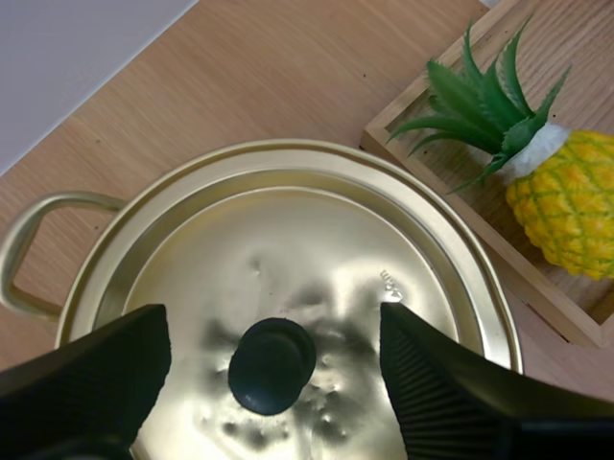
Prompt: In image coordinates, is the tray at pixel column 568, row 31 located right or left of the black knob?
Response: right

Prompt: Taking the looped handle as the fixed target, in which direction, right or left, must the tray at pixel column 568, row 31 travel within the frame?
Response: left

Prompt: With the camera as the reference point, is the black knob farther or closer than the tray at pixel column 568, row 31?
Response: closer

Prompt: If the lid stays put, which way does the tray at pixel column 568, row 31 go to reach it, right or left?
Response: left

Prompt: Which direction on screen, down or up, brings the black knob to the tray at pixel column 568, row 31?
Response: up

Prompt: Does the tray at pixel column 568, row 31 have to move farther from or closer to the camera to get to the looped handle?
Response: closer

